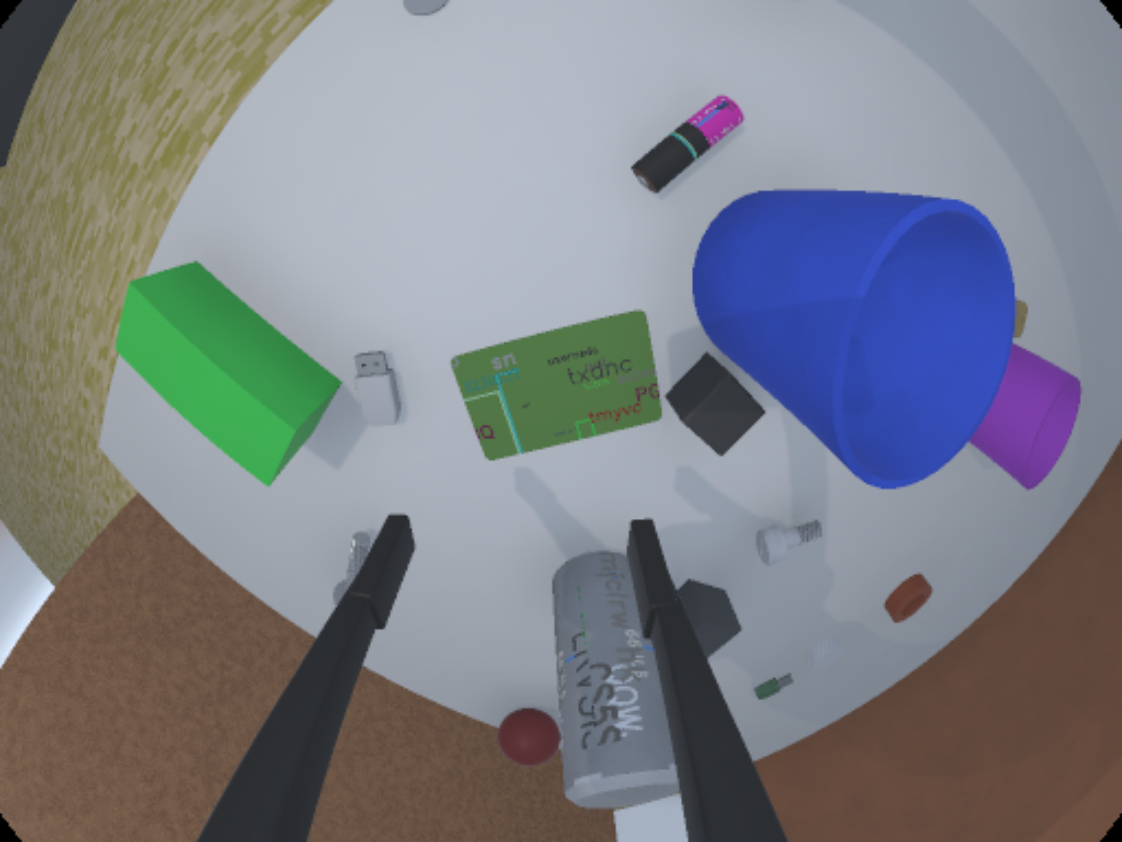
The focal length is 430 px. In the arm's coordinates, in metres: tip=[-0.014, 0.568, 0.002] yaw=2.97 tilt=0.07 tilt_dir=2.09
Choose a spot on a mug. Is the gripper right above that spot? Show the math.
Mug: at (903, 332)
Spot straight below the gripper: (524, 406)
Gap right in the image ≈ 0.151 m
Gap up in the image ≈ 0.055 m
Image right, in the arm's axes = (cos(yaw), sin(yaw)) = (cos(2.97), sin(2.97)) = (-0.985, 0.171)
Image up, in the arm's axes = (-sin(yaw), cos(yaw)) = (-0.171, -0.985)
Move = gap right × image right + gap up × image up = 0.151 × (-0.985, 0.171) + 0.055 × (-0.171, -0.985) = (-0.158, -0.028) m
Target = tip + move = (-0.014, 0.568) + (-0.158, -0.028) = (-0.172, 0.540) m
Length of the move = √((-0.158)² + (-0.028)²) = 0.160 m
Lined up (within 0.02 m)? 0.160 ≥ 0.02, so no
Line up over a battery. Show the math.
Battery: at (687, 143)
Spot straight below the gripper: (524, 406)
Gap right in the image ≈ 0.061 m
Gap up in the image ≈ 0.113 m
Image right, in the arm's axes = (cos(yaw), sin(yaw)) = (cos(2.97), sin(2.97)) = (-0.985, 0.171)
Image up, in the arm's axes = (-sin(yaw), cos(yaw)) = (-0.171, -0.985)
Move = gap right × image right + gap up × image up = 0.061 × (-0.985, 0.171) + 0.113 × (-0.171, -0.985) = (-0.079, -0.101) m
Target = tip + move = (-0.014, 0.568) + (-0.079, -0.101) = (-0.093, 0.467) m
Length of the move = √((-0.079)² + (-0.101)²) = 0.128 m
Lined up to begin with (within 0.02 m)? 0.128 ≥ 0.02, so no
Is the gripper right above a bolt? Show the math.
Bolt: at (353, 564)
Spot straight below the gripper: (524, 406)
Gap right in the image ≈ -0.100 m
Gap up in the image ≈ -0.089 m
Image right, in the arm's axes = (cos(yaw), sin(yaw)) = (cos(2.97), sin(2.97)) = (-0.985, 0.171)
Image up, in the arm's axes = (-sin(yaw), cos(yaw)) = (-0.171, -0.985)
Move = gap right × image right + gap up × image up = -0.100 × (-0.985, 0.171) + (-0.089) × (-0.171, -0.985) = (0.114, 0.071) m
Target = tip + move = (-0.014, 0.568) + (0.114, 0.071) = (0.100, 0.639) m
Length of the move = √(0.114² + 0.071²) = 0.134 m
Lined up (within 0.02 m)? 0.134 ≥ 0.02, so no
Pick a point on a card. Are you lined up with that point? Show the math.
Card: at (559, 384)
Spot straight below the gripper: (524, 406)
Gap right in the image ≈ 0.016 m
Gap up in the image ≈ 0.010 m
Image right, in the arm's axes = (cos(yaw), sin(yaw)) = (cos(2.97), sin(2.97)) = (-0.985, 0.171)
Image up, in the arm's axes = (-sin(yaw), cos(yaw)) = (-0.171, -0.985)
Move = gap right × image right + gap up × image up = 0.016 × (-0.985, 0.171) + 0.010 × (-0.171, -0.985) = (-0.017, -0.007) m
Target = tip + move = (-0.014, 0.568) + (-0.017, -0.007) = (-0.031, 0.561) m
Length of the move = √((-0.017)² + (-0.007)²) = 0.018 m
Lined up (within 0.02 m)? 0.018 < 0.02, so yes
